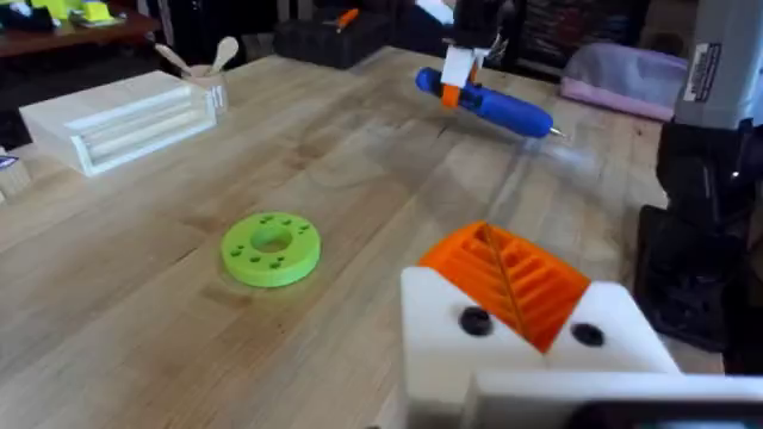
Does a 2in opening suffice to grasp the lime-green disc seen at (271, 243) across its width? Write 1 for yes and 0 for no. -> 0
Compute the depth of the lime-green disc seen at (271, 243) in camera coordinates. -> roughly 424mm
